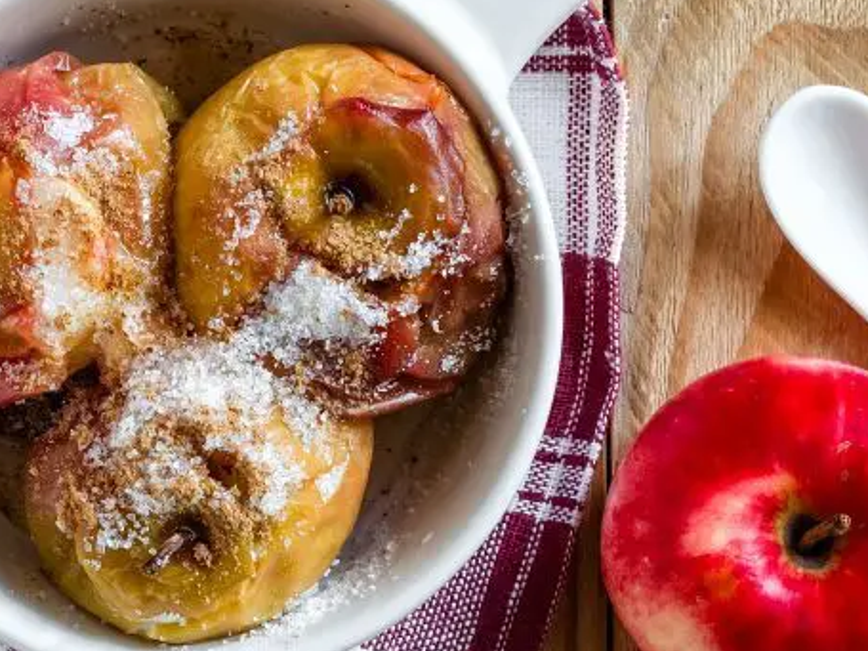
1. What gripper opening do I need for the baked apple at (344, 224)?
6.7 cm
2. Along the viewing direction, how far away is the white ceramic baking dish?
49.4 cm
